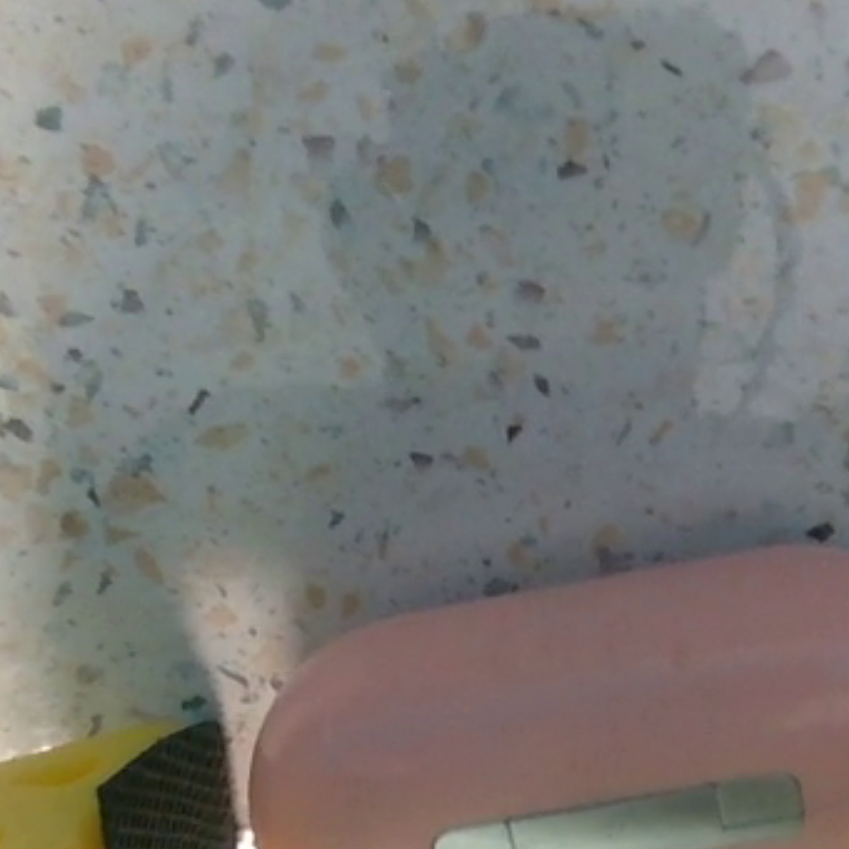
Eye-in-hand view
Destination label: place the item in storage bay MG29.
(1) Q: lateral offset of the pink case located at (613, 770) from the end effector's fingertips.
Solution: Centering the tool tip on the pink case located at (613, 770) calls for a sideways translation of 2 mm right.
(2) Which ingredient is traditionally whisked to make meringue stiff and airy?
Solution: Egg whites
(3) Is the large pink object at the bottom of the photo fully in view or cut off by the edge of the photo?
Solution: Cut off by the edge
(4) Estimate depth: the pink case located at (613, 770).
Solution: Looking through the camera, the pink case located at (613, 770) is about 71 mm away.
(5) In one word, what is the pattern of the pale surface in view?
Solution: Speckled
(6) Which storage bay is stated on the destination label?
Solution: Storage bay MG29
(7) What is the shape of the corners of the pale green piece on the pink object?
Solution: The visible corners of the pale green piece are rounded.
